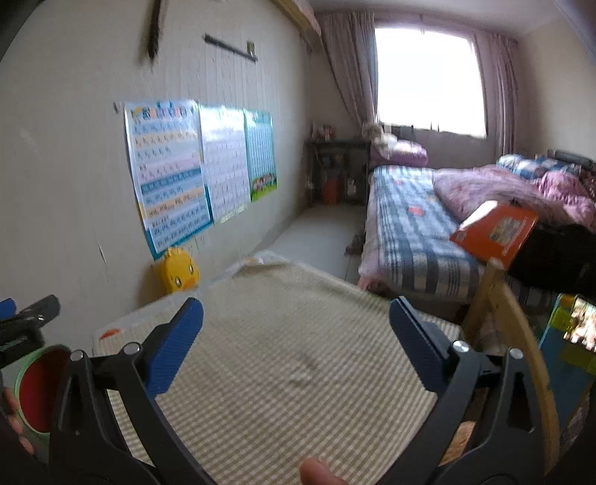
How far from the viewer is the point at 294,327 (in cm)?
38.3

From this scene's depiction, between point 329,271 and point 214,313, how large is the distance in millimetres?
1011

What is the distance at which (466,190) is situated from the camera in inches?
27.63

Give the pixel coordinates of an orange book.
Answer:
(495, 231)

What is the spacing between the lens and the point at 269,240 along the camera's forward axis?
5.494 feet

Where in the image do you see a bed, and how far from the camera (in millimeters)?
(410, 228), 635 millimeters

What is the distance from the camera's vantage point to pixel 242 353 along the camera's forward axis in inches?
12.97

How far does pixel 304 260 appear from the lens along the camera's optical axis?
1508 mm

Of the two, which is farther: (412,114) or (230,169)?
(412,114)

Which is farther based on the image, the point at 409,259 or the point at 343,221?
the point at 343,221

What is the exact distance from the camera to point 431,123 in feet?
6.843

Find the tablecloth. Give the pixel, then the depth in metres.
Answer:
(291, 354), 0.326 metres

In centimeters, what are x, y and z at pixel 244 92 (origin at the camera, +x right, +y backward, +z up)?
(-30.6, -116.8, 84.5)

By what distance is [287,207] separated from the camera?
1979mm

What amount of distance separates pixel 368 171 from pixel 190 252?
1.856 metres

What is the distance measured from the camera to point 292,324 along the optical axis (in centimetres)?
38.9

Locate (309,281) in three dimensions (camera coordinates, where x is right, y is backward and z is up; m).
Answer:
(0.030, -0.511, -0.106)

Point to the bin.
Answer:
[22, 369]

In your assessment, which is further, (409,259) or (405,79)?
(405,79)

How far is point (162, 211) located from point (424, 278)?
870mm

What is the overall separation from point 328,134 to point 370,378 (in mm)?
2578
